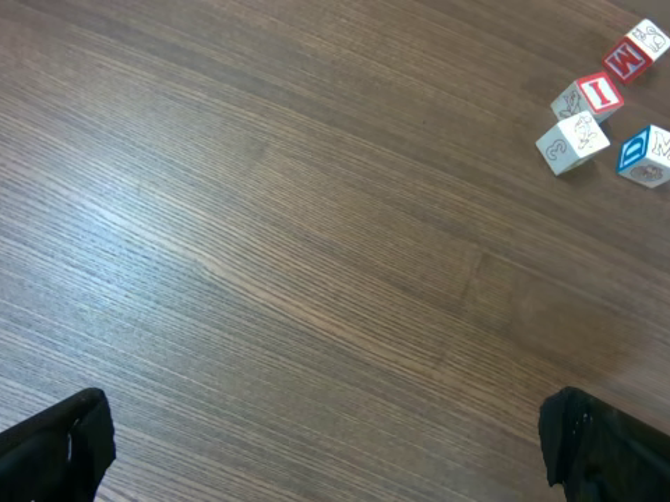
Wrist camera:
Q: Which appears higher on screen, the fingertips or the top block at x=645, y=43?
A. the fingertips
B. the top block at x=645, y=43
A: B
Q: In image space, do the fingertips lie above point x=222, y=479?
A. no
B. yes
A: B
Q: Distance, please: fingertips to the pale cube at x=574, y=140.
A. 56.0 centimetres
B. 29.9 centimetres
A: B
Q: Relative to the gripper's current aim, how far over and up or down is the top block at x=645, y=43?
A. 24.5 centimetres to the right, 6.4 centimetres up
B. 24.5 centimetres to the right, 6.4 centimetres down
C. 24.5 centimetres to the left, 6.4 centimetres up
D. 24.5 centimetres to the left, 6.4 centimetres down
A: A
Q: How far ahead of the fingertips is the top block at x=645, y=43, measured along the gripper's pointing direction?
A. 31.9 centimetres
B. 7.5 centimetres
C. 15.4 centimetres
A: A
